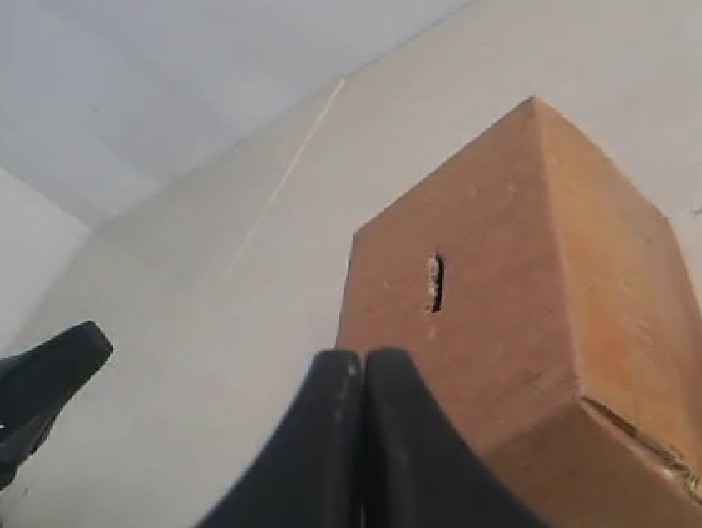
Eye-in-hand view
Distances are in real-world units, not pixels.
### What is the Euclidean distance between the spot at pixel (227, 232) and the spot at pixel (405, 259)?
72.2 centimeters

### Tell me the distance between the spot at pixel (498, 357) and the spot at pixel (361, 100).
72.8 centimeters

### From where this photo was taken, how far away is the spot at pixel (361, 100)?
98.8 centimeters

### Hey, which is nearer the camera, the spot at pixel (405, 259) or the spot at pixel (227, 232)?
the spot at pixel (405, 259)

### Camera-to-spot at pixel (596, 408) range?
26.0 centimeters

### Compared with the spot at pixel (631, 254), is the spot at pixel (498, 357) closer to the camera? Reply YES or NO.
YES

